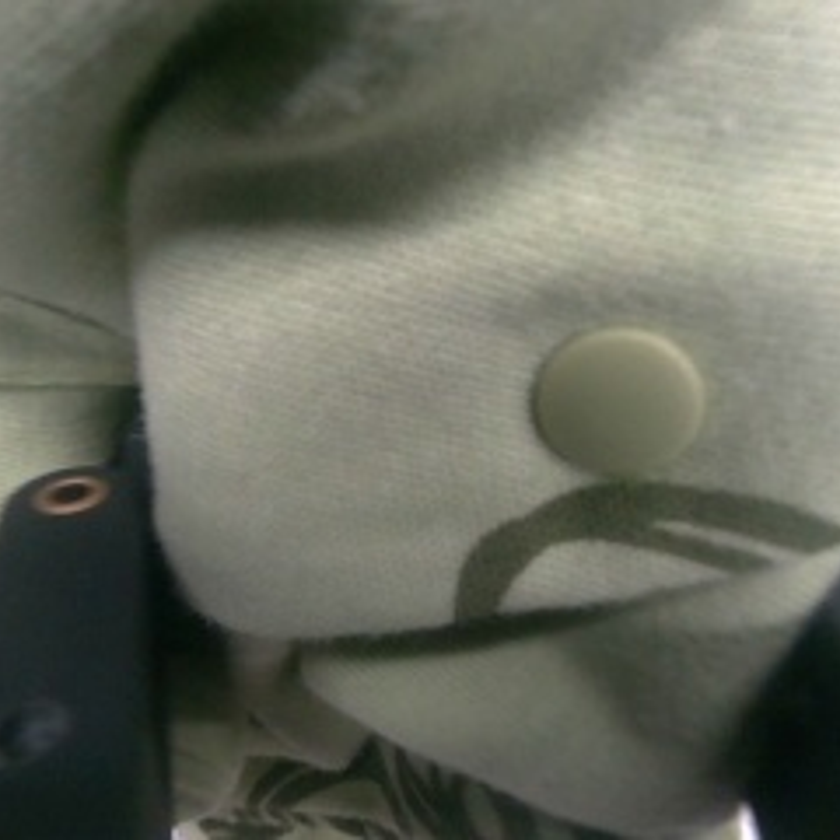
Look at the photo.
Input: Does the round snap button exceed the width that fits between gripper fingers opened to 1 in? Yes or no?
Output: no
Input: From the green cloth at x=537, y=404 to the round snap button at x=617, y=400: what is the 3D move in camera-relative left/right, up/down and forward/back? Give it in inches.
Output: right 0.2 in, up 0.0 in, back 0.1 in
